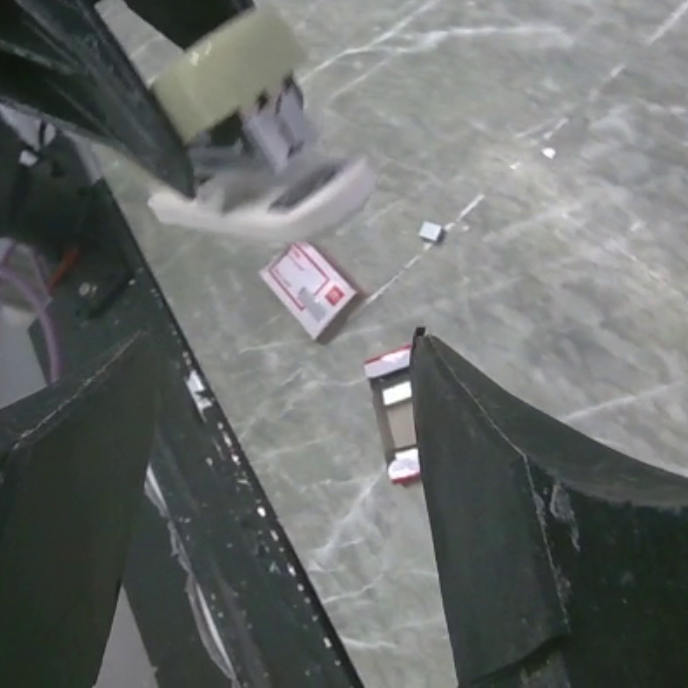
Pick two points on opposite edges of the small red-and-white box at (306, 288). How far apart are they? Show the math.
Real size ≈ 4.1 cm
Opposite edges: (286, 307), (335, 264)
Size in pixels = √((335 − 286)² + (307 − 264)²) = 65 px
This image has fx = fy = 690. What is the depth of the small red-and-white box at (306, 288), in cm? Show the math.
Depth = focal length × real size / size in pixels = 690 × 4.1 / 65 = 43.5 cm
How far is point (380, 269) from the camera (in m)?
0.416
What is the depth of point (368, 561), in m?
0.364
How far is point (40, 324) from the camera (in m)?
0.572
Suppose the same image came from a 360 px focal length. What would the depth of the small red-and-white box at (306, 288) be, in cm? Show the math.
Depth = focal length × real size / size in pixels = 360 × 4.1 / 65 = 22.7 cm
